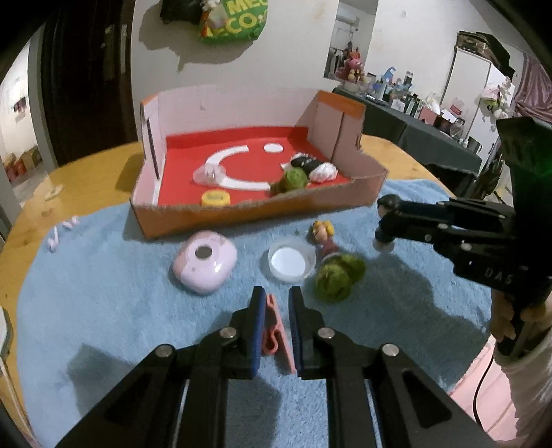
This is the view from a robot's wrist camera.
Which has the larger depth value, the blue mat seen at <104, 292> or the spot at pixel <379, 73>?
The spot at pixel <379, 73>
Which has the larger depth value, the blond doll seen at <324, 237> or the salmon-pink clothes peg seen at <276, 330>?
The blond doll
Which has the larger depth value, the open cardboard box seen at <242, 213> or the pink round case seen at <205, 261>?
The open cardboard box
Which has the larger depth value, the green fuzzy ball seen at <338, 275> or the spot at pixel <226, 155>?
The spot at pixel <226, 155>
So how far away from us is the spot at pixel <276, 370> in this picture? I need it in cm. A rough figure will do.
About 13cm
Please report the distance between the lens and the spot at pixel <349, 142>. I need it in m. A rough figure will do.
About 0.28m
